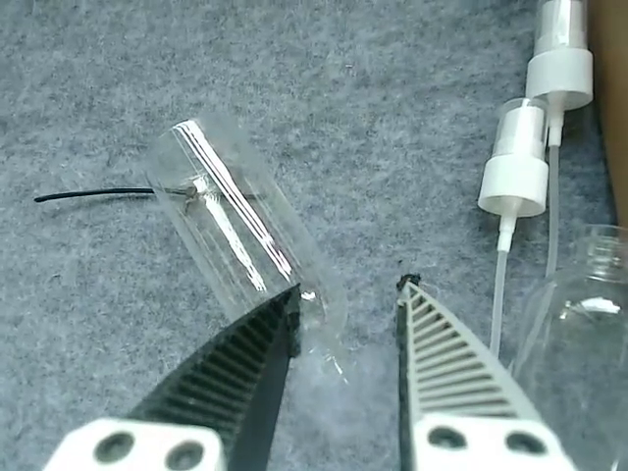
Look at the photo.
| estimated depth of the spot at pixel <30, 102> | 22.7 cm |
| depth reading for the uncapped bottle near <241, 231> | 19.0 cm |
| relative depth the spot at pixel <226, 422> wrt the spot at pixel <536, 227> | -8.5 cm |
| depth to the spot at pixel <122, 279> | 19.8 cm |
